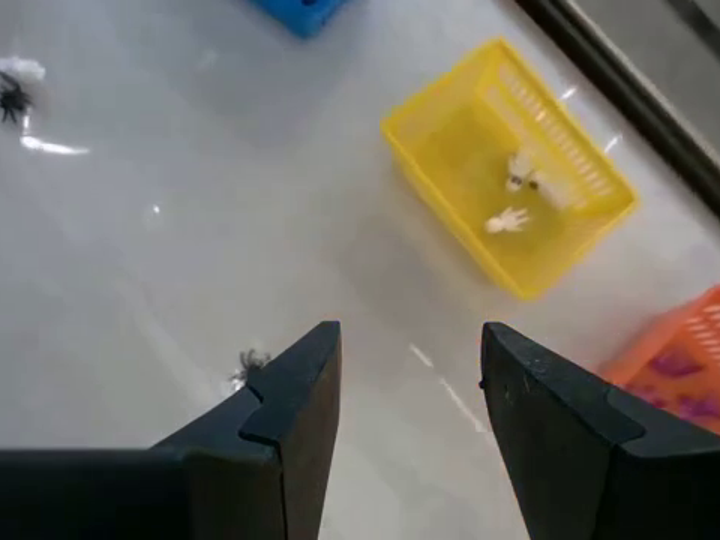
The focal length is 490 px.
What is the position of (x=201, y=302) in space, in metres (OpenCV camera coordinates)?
(-0.111, 0.023, 0.345)

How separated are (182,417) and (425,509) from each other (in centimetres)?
17.9

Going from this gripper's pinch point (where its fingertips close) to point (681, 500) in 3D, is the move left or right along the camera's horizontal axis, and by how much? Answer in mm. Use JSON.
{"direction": "right", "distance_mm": 19}

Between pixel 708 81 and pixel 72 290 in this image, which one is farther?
pixel 708 81

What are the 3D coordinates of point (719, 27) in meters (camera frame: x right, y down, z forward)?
(1.082, -0.729, 1.408)

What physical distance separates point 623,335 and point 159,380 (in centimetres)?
34.1

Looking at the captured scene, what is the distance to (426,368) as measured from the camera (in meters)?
0.351

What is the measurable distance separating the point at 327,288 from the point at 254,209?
0.079 meters

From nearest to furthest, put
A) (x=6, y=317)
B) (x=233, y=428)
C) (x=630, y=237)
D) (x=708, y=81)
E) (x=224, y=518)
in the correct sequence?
(x=224, y=518) < (x=233, y=428) < (x=6, y=317) < (x=630, y=237) < (x=708, y=81)

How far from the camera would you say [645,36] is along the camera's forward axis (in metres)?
1.384

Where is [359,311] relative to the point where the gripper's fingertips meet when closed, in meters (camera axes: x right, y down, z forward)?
(-0.015, 0.012, 0.244)

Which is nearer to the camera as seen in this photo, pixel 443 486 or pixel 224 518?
pixel 224 518

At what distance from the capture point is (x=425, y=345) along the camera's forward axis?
1.159 ft

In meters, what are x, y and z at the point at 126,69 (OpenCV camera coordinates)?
(-0.174, -0.150, 0.366)

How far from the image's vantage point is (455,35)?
15.42 inches

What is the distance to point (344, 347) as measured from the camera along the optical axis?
0.349m

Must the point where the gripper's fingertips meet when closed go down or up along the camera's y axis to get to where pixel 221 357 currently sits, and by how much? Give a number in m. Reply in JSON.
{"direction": "down", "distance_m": 0.043}

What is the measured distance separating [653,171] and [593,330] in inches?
5.63

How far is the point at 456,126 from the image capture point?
375mm

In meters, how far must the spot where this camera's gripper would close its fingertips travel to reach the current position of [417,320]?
0.249

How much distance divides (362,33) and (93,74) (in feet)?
0.672

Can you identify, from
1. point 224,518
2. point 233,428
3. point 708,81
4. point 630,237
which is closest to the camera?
point 224,518

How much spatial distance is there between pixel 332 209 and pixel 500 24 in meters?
0.211

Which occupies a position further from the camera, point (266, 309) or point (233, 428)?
point (266, 309)

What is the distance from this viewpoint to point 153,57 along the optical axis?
14.53 inches

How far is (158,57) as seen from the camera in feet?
1.212

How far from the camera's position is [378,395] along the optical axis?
34.5 centimetres
